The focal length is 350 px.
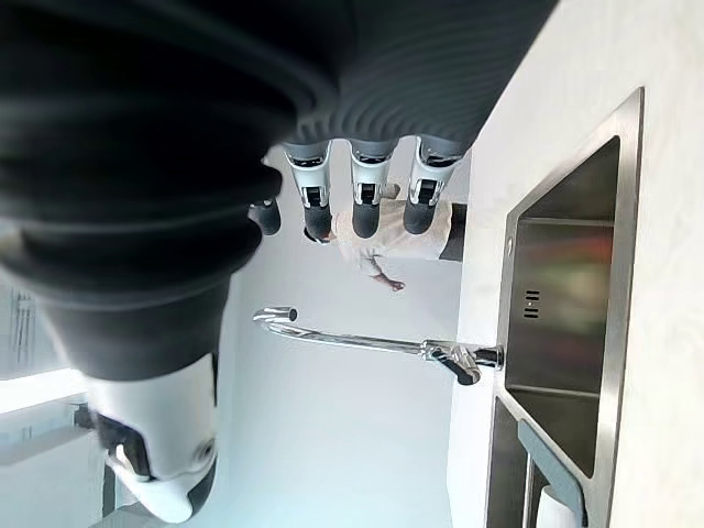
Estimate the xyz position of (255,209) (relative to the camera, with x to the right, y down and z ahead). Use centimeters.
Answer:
(-4.0, -3.7, 17.5)

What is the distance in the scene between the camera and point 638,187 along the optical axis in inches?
10.29

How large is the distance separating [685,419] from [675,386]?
0.82 inches

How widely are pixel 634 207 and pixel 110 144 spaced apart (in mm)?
340

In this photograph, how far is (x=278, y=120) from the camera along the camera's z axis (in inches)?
2.37

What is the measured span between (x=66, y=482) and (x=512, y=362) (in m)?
2.215

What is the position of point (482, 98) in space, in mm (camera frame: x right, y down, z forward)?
(34, -43, 80)

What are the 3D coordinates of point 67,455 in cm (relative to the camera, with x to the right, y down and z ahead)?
(-135.0, 87.9, 175.1)

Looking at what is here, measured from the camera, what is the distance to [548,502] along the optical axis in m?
0.365

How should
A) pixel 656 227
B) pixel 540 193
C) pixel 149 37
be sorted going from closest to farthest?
1. pixel 149 37
2. pixel 656 227
3. pixel 540 193

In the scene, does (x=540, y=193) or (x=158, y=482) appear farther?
(x=540, y=193)

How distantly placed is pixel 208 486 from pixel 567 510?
1.296 feet

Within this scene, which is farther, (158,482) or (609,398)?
(609,398)

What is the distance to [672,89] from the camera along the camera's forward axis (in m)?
0.234

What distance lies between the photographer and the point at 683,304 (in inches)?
8.26

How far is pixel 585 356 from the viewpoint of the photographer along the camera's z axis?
521 millimetres

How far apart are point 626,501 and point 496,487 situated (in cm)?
41.9

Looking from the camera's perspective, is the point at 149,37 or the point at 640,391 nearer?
the point at 149,37

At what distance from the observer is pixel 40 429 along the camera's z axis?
176.1 centimetres

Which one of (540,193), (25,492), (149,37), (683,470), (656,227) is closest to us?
(149,37)

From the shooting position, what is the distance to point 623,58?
30.7cm

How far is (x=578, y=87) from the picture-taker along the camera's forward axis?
1.338 feet

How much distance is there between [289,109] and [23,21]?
0.037 meters
